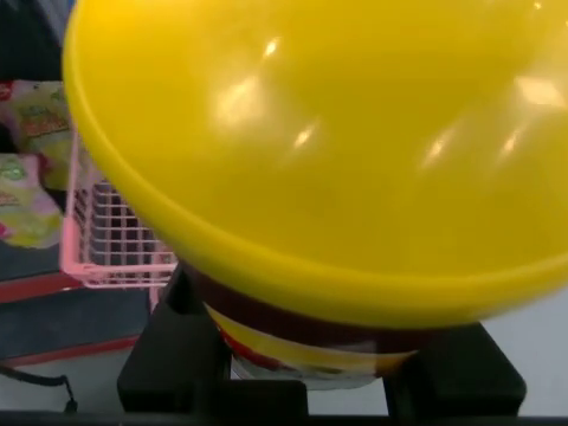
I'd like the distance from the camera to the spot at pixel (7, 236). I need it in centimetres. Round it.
Close to 65 centimeters.
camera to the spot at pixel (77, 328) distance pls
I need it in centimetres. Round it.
Its depth is about 101 centimeters.
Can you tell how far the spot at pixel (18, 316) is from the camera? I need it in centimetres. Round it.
About 100 centimeters.
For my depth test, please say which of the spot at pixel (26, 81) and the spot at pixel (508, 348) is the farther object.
The farther one is the spot at pixel (508, 348).
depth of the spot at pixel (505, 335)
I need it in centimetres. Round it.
Roughly 119 centimeters.
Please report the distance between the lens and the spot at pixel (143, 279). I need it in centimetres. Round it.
I'd estimate 52 centimeters.
